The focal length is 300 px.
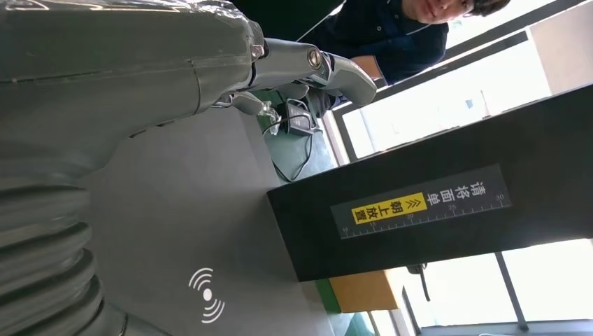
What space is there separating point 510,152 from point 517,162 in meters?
0.013

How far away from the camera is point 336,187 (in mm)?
392

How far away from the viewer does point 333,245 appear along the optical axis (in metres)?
0.408

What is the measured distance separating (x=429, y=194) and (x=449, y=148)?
0.056 meters

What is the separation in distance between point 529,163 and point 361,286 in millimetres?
345

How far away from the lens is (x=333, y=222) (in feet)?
1.319

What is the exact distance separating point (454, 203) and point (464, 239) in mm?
42

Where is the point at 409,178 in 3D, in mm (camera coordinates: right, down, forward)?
(131, 14, 350)

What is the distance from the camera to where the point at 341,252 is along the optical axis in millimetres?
404

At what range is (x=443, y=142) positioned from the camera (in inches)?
13.07

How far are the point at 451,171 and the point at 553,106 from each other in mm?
111

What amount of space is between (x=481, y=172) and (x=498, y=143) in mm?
35

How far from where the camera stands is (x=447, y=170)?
33.3 cm

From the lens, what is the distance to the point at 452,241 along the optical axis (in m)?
0.340

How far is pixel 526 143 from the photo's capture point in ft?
0.995

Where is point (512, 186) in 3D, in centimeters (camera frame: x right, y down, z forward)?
(22.5, 2.2, 31.2)

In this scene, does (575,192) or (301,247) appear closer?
(575,192)

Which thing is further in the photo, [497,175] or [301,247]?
[301,247]

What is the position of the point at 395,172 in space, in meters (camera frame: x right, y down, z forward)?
(0.116, 0.008, 0.356)

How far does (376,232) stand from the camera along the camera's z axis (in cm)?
37.7
